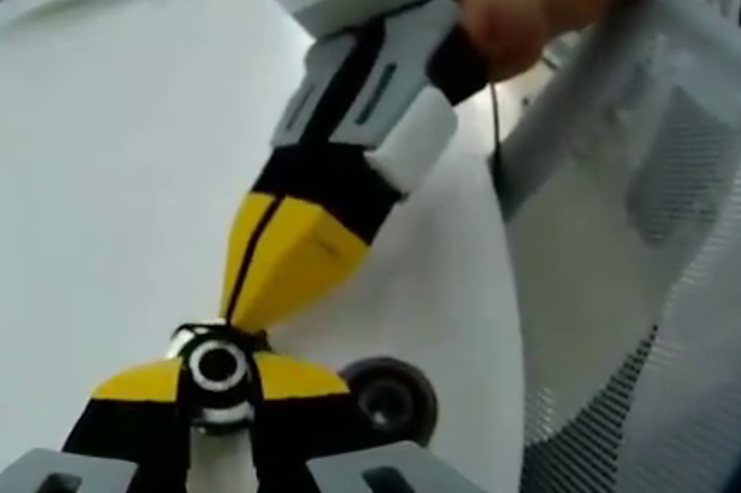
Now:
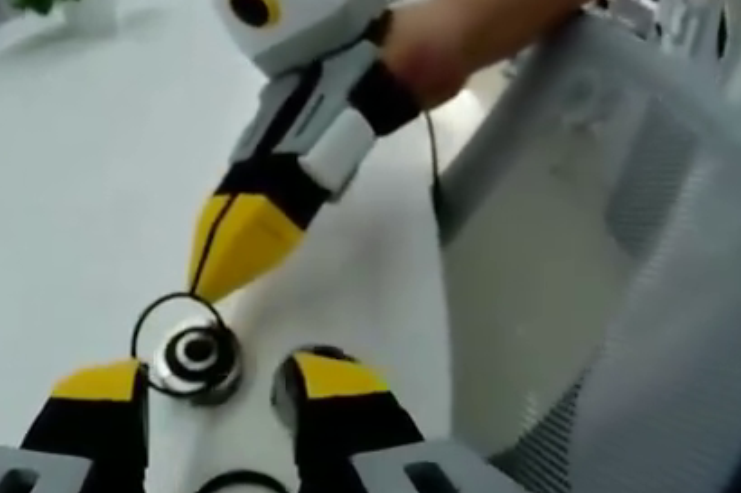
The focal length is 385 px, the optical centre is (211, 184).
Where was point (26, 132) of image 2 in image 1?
[30, 104]
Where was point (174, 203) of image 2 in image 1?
[197, 184]
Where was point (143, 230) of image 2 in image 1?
[159, 218]
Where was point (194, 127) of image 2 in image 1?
[219, 95]
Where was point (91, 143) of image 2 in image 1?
[101, 114]
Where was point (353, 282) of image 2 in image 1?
[414, 288]
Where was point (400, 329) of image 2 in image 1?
[468, 347]
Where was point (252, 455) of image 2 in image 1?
out of view
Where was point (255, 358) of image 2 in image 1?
hidden
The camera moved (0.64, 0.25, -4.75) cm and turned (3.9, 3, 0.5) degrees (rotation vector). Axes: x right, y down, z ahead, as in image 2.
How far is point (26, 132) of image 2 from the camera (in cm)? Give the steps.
In image 1: (30, 104)
Lens distortion: too large to triangulate
Depth ≈ 39.3 cm
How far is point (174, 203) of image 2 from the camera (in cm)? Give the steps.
In image 1: (197, 184)
Lens distortion: small
With the camera's turn undone = (197, 184) rotated by (-3.9, -3, -0.5) degrees = (177, 211)
Shift in y = 211 − 203 = 8 px, too small to triangulate
Depth ≈ 28.1 cm
